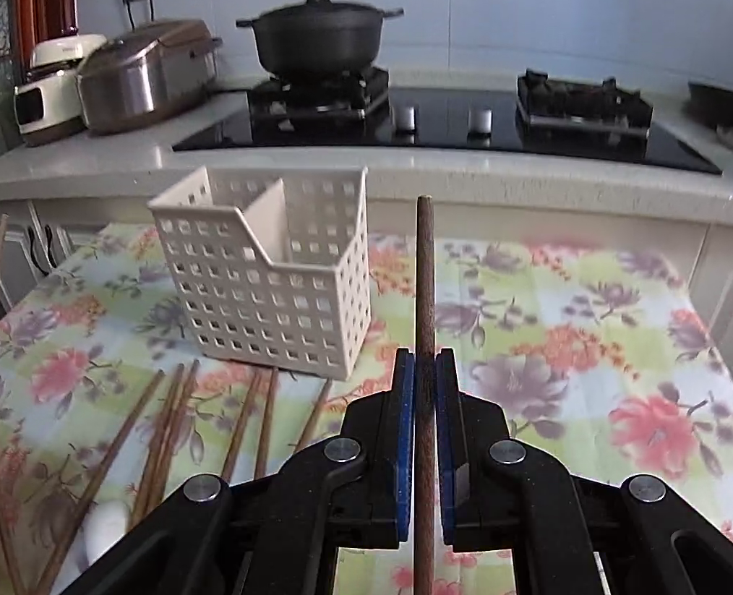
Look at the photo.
Between the gas hob at (579, 101) and the white spoon at (104, 522), the more distant from the lens is the gas hob.
The distance separating the basket at (269, 276) and the white spoon at (104, 522) is roughly 209 millimetres.
The segment joining the spot at (118, 29) and the gas hob at (579, 101) has a length of 1257 millimetres.
The distance from the camera to the basket at (269, 276) is 302 millimetres.
Compared with the spot at (94, 505), the spot at (713, 265) is farther from the lens by 218 millimetres.
The spot at (118, 29) is at a depth of 998 millimetres.
